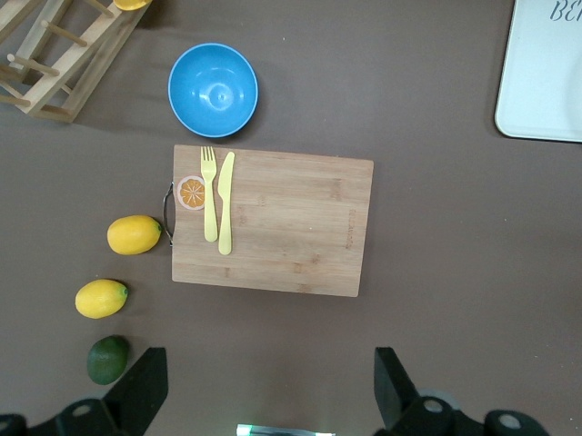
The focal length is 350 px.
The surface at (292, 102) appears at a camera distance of 574 mm.
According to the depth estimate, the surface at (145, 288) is 632 mm from the camera.
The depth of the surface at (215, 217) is 591 mm.
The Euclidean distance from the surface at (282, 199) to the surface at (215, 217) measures 117 mm.
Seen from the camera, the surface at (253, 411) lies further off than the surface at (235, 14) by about 124 mm.
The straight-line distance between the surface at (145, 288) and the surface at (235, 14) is 487 mm.
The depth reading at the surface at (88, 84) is 556 mm.
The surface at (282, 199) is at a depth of 589 mm.
